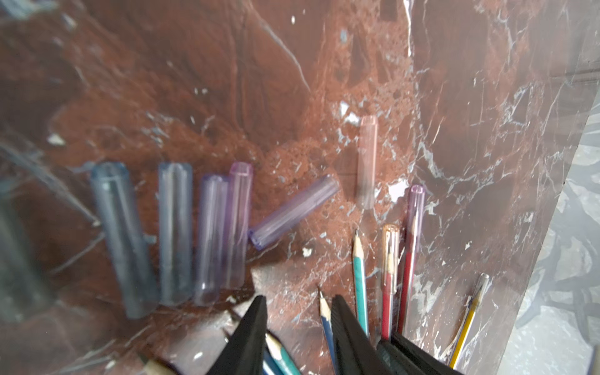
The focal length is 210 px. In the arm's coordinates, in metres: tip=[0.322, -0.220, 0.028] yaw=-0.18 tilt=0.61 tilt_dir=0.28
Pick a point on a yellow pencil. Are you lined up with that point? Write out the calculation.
Yellow pencil: at (467, 321)
Going straight down, the gripper lands at: (281, 285)
Gap right in the image ≈ 0.261 m
Gap up in the image ≈ -0.147 m
Image right, in the arm's axes = (cos(yaw), sin(yaw)) = (cos(-0.18), sin(-0.18)) = (0.984, -0.179)
Image up, in the arm's axes = (-sin(yaw), cos(yaw)) = (0.179, 0.984)
Move = gap right × image right + gap up × image up = 0.261 × (0.984, -0.179) + (-0.147) × (0.179, 0.984) = (0.231, -0.191) m
Target = tip + move = (0.322, -0.220) + (0.231, -0.191) = (0.553, -0.411) m
Distance to move = √(0.231² + (-0.191)²) = 0.300 m
Lined up (within 0.02 m)? 0.300 ≥ 0.02, so no
